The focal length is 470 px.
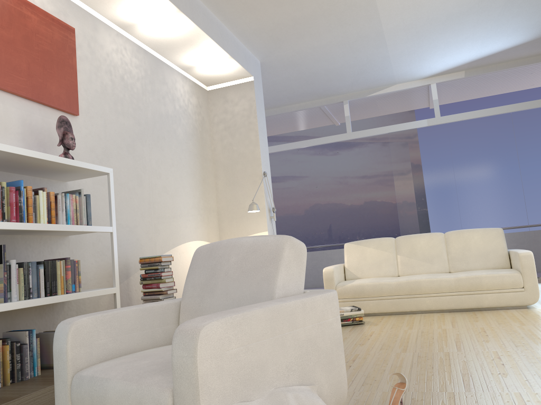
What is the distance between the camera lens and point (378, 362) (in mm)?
3077

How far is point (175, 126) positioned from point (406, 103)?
535 centimetres

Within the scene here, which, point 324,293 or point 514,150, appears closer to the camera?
point 324,293

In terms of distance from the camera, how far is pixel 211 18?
531 centimetres

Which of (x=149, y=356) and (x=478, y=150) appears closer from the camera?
(x=149, y=356)

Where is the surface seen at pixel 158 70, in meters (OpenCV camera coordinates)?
(-1.30, -1.54, 5.47)

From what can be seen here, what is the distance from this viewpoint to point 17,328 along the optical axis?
3.23m

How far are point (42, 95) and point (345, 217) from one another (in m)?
11.1

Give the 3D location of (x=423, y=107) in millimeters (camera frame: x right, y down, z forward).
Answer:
(3140, -1958, 9618)

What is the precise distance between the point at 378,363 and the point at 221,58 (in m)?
4.16

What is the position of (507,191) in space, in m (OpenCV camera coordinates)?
(3.87, -0.19, 7.65)

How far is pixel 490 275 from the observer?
15.7 ft

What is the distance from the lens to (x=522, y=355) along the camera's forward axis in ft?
9.54

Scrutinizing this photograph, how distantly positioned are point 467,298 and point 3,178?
435cm

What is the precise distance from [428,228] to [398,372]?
560 centimetres

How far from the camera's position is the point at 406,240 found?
5715mm

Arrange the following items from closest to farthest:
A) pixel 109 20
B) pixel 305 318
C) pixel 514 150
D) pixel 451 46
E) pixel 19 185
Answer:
pixel 305 318 < pixel 19 185 < pixel 109 20 < pixel 451 46 < pixel 514 150

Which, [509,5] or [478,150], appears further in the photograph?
[478,150]

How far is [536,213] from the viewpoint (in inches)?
295

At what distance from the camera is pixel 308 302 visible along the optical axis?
189 cm

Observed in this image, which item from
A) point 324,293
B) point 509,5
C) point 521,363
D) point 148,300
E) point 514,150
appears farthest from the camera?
point 514,150

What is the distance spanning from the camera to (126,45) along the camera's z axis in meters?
4.91

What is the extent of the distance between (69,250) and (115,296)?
0.60 meters
